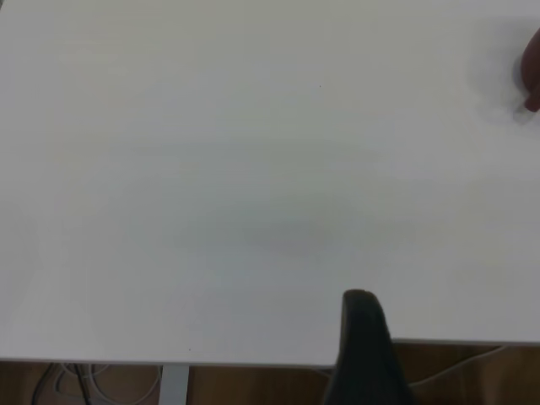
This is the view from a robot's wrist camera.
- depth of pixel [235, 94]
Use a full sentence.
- Seen from the camera, pixel [235, 94] lies at a depth of 556 mm.
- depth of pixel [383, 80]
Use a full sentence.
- Seen from the camera, pixel [383, 80] lies at a depth of 567 mm.
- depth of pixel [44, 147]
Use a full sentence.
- Seen from the camera, pixel [44, 147] lies at a depth of 524 mm.
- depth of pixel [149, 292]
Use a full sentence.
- Seen from the camera, pixel [149, 292] lies at a depth of 465 mm.
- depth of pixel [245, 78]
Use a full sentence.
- Seen from the camera, pixel [245, 78] lies at a depth of 565 mm.
